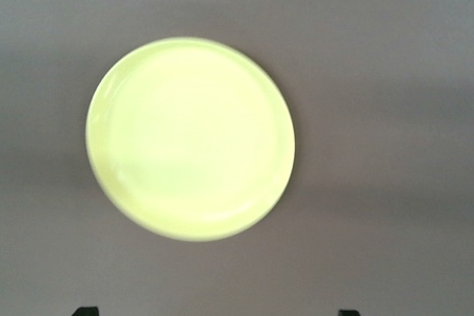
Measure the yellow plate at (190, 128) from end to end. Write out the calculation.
Actual size ~ 18.6 cm
Edge pixels: (96, 91), (285, 186)
Size in the image = sqrt((285 - 96)**2 + (186 - 91)**2) = 212 px
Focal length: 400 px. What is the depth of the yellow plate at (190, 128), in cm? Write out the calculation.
Distance = focal length * actual size / size in the image = 400 * 18.6 / 212 = 35.1 cm
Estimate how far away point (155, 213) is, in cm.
39.5
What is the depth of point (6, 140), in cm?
38.3
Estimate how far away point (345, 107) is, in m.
0.35
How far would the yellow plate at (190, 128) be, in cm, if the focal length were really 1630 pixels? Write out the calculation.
Distance = focal length * actual size / size in the image = 1630 * 18.6 / 212 = 143.0 cm
